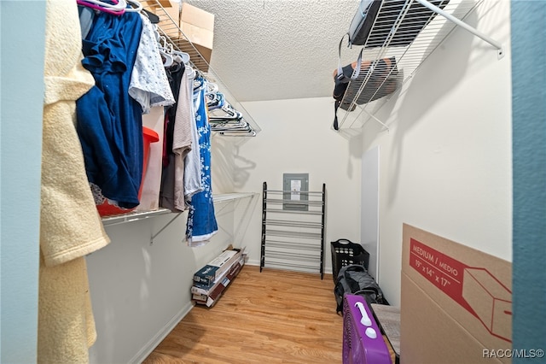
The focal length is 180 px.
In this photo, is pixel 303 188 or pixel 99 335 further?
pixel 303 188

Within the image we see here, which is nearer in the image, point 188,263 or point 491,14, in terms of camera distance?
point 491,14

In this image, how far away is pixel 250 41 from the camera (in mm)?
1399

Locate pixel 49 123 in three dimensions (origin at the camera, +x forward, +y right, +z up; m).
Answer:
(0.36, -0.45, 0.12)

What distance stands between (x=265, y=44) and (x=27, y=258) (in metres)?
1.70

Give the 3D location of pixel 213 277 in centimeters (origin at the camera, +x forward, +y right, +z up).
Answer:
(161, -53, -86)

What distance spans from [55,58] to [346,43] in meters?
1.67

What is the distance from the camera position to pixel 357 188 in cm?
217

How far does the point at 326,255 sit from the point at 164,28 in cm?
249

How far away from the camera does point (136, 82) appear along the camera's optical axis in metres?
0.53

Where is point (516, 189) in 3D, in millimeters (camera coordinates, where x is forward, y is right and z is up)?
(299, 407, -12)

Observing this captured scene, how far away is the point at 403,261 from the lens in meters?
0.81

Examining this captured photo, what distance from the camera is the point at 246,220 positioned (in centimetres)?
244

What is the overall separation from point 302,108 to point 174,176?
194 centimetres

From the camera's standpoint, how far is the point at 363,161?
1.98 meters

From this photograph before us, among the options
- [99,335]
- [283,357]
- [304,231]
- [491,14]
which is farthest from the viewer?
[304,231]

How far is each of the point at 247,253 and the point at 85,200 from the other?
220 centimetres

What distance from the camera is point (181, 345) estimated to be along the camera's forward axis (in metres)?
1.20

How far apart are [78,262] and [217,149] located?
5.79ft

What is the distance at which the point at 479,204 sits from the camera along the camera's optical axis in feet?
1.97

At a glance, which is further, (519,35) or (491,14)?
(491,14)

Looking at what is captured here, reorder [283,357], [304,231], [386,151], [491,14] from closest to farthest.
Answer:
[491,14] < [283,357] < [386,151] < [304,231]

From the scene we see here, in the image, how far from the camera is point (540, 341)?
0.27m
